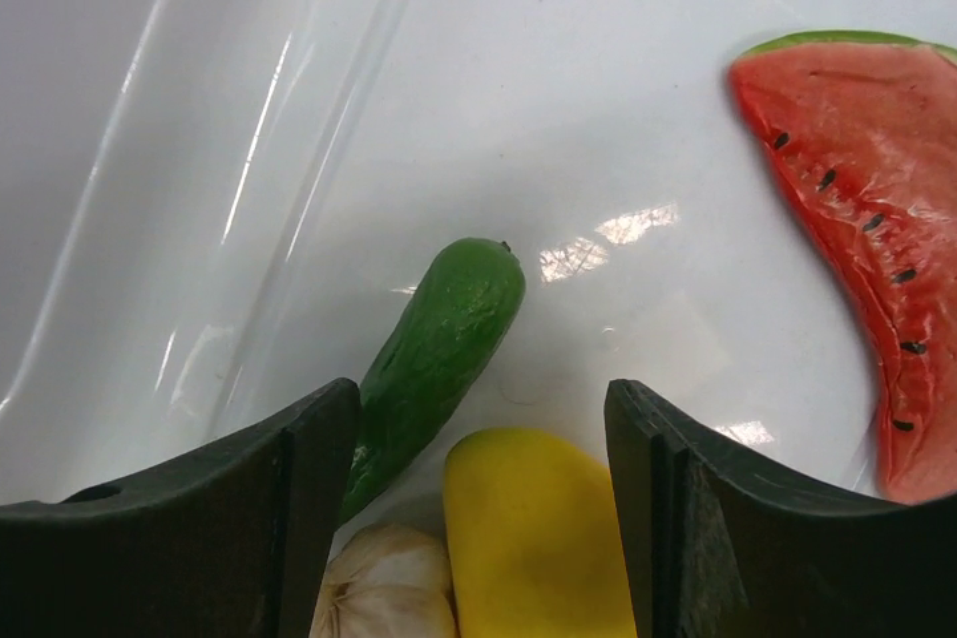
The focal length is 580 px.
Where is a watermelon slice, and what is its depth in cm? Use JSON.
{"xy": [920, 152], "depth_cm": 15.4}
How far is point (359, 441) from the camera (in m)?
0.155
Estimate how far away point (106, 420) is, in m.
0.179
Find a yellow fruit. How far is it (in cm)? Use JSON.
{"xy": [537, 561], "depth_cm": 13.8}
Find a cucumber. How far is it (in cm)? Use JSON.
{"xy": [455, 322], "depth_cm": 14.9}
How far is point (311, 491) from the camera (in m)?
0.110
